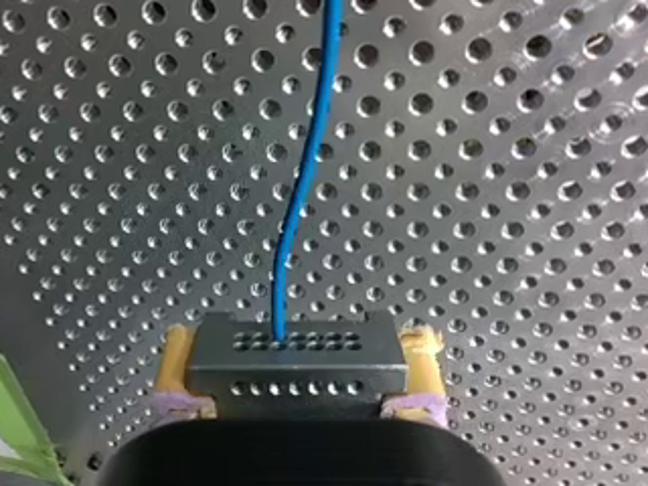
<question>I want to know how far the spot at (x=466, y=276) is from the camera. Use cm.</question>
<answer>Around 29.1 centimetres.</answer>
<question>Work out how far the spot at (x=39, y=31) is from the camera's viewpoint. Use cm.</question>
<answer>Depth: 24.2 centimetres.</answer>
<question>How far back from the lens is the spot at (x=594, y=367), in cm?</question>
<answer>31.6 centimetres.</answer>
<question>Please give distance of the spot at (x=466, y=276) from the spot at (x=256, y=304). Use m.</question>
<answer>It's about 0.108 metres.</answer>
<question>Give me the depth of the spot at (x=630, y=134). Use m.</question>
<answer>Roughly 0.239 metres from the viewpoint.</answer>
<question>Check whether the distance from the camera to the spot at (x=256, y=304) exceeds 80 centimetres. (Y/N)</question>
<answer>N</answer>
